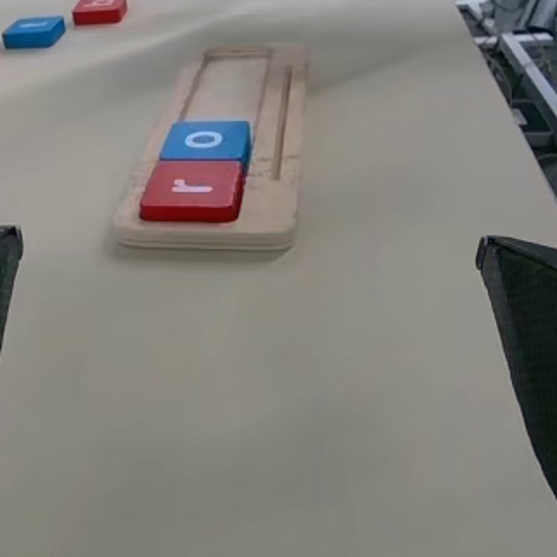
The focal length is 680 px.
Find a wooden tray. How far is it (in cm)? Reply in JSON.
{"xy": [253, 85], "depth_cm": 31.6}
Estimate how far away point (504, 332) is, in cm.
9.6
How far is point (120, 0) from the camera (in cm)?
44.0
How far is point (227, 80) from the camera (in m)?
0.33
